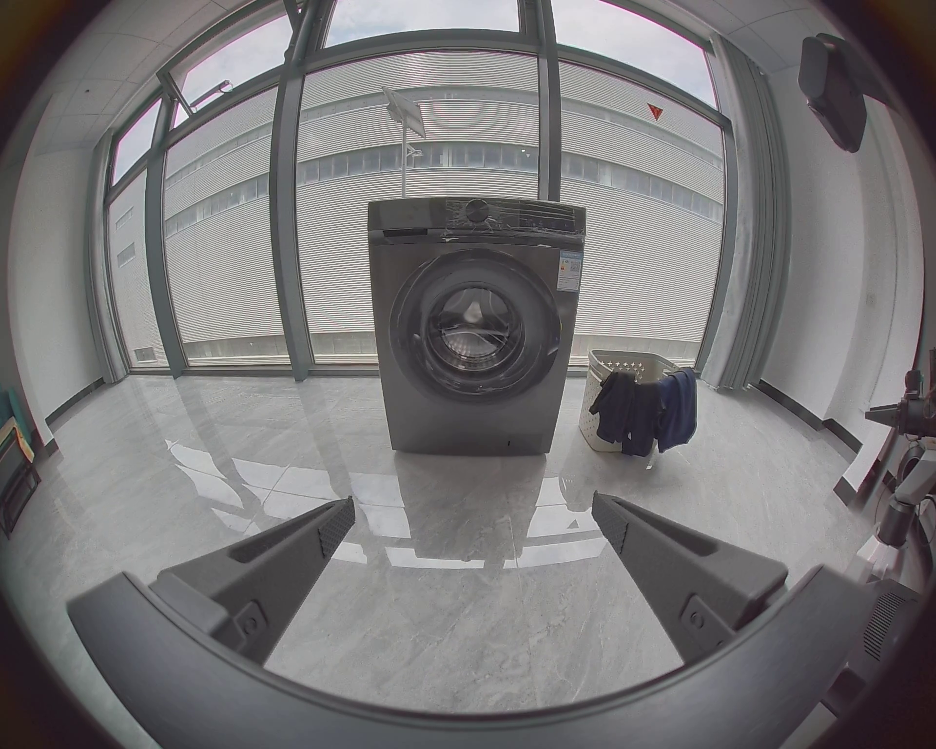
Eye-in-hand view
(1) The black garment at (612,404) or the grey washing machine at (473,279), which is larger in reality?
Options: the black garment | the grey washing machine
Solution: the grey washing machine
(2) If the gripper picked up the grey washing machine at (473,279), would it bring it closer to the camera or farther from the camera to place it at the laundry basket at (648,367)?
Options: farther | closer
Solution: farther
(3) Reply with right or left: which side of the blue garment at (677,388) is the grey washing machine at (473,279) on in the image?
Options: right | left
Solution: left
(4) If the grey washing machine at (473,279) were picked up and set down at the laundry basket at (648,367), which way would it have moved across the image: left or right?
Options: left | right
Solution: right
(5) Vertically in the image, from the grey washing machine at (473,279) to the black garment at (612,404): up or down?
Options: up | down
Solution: down
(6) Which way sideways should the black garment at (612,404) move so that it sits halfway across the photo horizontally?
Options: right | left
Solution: left
